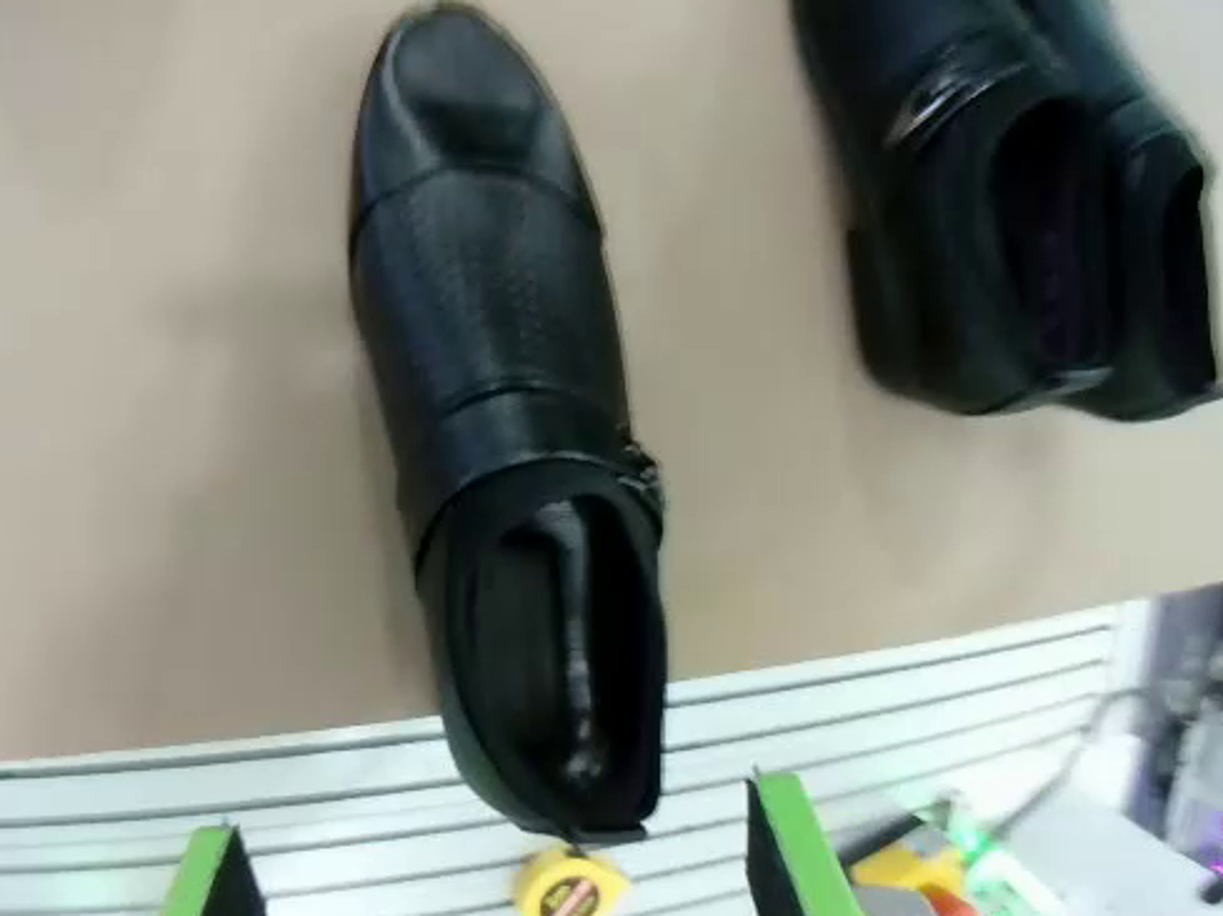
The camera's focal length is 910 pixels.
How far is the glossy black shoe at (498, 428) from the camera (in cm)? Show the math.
Physical size ≈ 7.2 cm
Edges: (393, 451), (626, 402)
Apparent size = √((626 − 393)² + (451 − 402)²) = 238 px
Depth = focal length × physical size ÷ apparent size = 910 × 7.2 ÷ 238 = 27.5 cm
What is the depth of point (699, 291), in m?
0.330
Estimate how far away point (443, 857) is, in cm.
52.0
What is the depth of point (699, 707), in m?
0.539
